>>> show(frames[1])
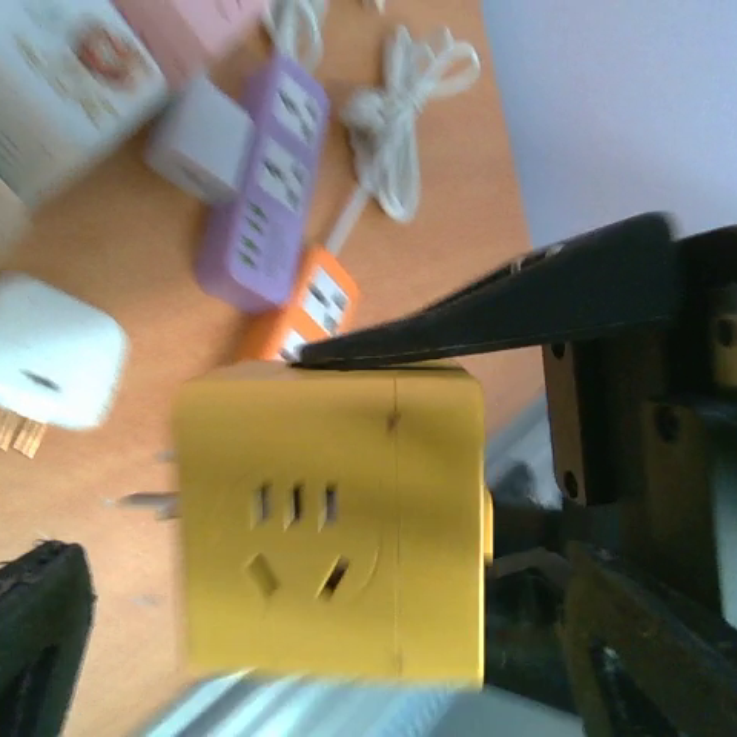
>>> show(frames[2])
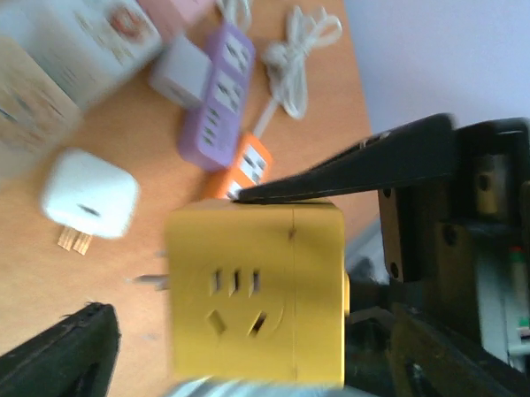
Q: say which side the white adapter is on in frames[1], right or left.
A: left
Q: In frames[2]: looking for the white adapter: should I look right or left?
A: left
